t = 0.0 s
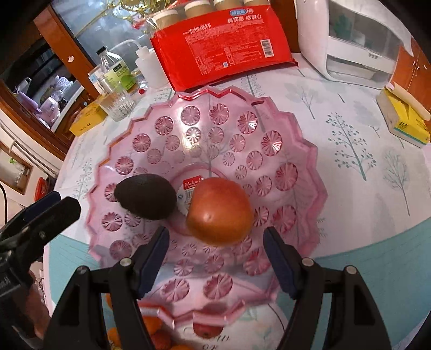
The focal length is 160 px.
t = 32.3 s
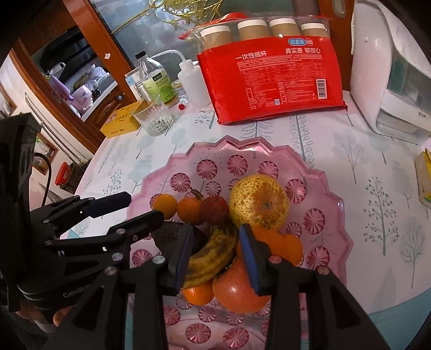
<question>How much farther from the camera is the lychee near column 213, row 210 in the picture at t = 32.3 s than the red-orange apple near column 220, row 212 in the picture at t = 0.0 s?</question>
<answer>1.7 in</answer>
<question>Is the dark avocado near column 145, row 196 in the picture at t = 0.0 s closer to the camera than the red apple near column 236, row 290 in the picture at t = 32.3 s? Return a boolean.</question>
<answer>False</answer>
